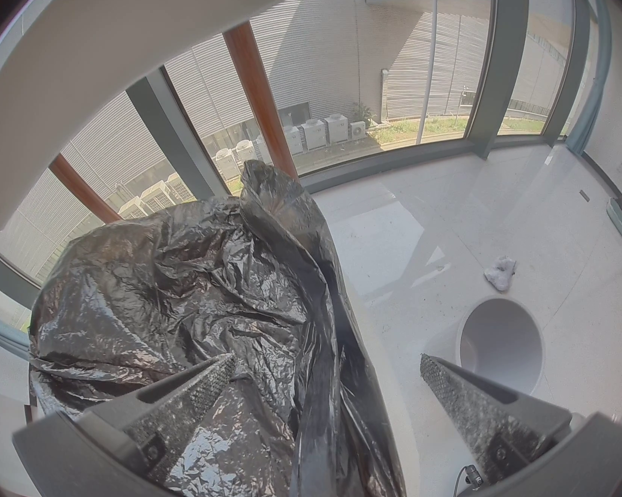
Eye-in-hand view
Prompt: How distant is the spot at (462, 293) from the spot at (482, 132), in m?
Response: distance from the spot at (482, 132) to the spot at (462, 293) is roughly 1.020 m

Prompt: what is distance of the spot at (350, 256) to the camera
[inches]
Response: From where the picture was taken, the spot at (350, 256) is about 25.7 in away.

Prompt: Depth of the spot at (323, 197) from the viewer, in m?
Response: The spot at (323, 197) is at a depth of 0.826 m.

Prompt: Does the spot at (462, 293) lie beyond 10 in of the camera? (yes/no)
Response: yes

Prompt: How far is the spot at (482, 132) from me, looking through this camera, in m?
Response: The range from the camera to the spot at (482, 132) is 0.801 m.

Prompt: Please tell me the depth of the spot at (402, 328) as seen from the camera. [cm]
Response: From where the picture was taken, the spot at (402, 328) is about 48.9 cm away.

